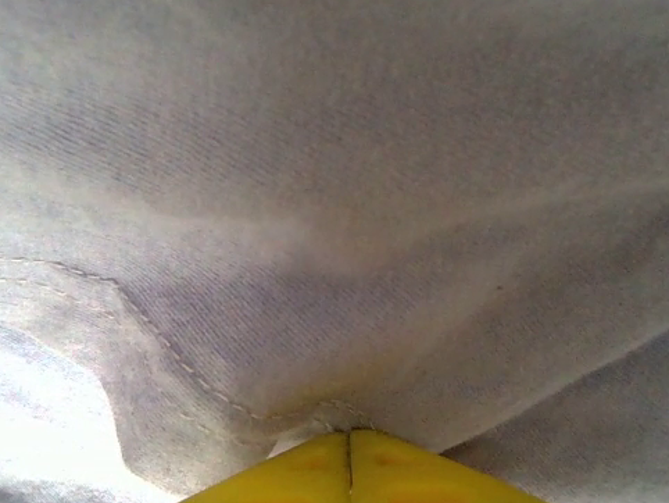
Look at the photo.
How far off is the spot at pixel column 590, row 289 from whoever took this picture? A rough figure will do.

roughly 7 cm

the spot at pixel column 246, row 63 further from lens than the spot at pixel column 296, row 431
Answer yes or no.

no

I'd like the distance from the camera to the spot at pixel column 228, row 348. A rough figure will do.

roughly 9 cm

